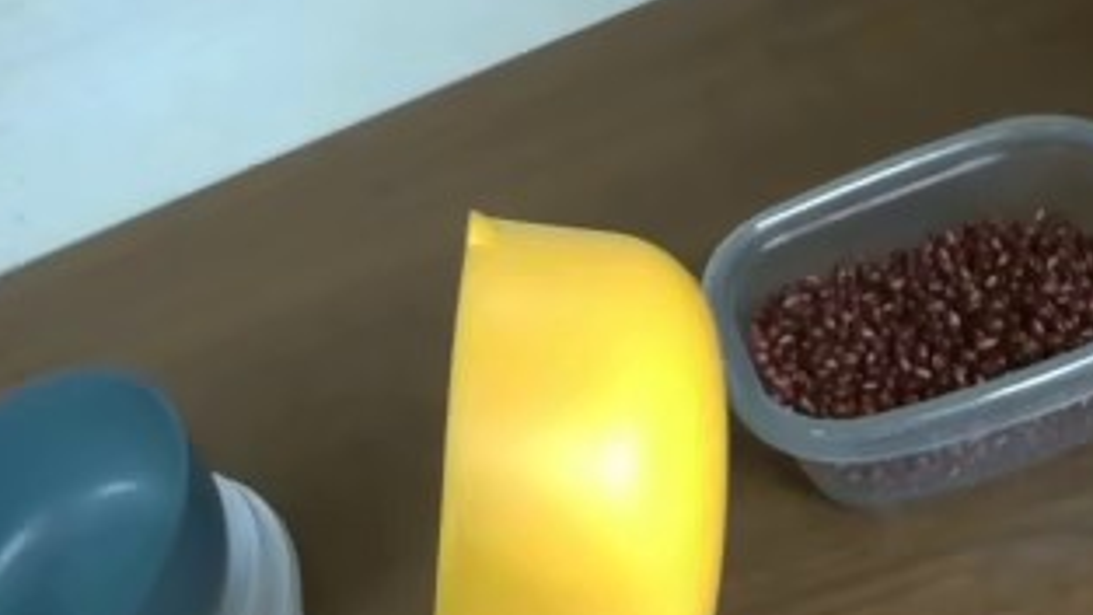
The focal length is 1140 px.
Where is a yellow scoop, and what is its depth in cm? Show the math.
Position in the image: (584, 480)
Endpoints: (444, 473), (722, 494)
Apparent size = sqrt((722 - 444)^2 + (494 - 473)^2) = 279 px
Physical size ≈ 2.8 cm
Distance from the camera = focal length * physical size / apparent size = 1140 * 2.8 / 279 = 11.4 cm
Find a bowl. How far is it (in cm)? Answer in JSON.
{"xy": [26, 595], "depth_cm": 50.0}
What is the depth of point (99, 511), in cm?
51.1
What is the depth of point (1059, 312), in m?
0.393
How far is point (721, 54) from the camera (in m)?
0.633
